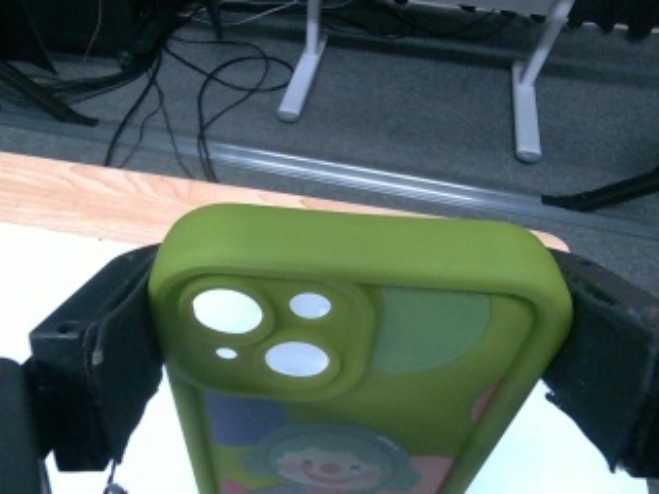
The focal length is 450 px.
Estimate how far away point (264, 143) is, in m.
1.399
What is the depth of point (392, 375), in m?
0.085
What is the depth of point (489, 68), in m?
1.617
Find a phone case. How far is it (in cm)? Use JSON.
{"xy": [363, 332], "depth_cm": 7.7}
